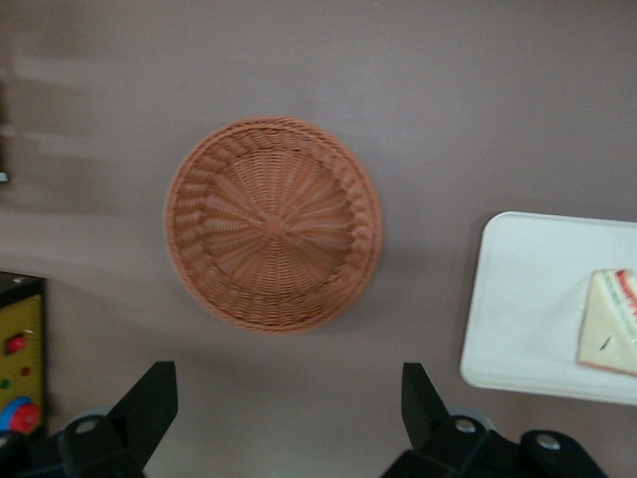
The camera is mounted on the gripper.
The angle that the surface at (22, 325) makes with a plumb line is 1°.
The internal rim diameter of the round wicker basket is 27.6 cm.
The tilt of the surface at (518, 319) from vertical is 90°.
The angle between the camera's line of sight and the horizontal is 79°.
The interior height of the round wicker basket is 4.6 cm.
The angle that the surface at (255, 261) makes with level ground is 2°.
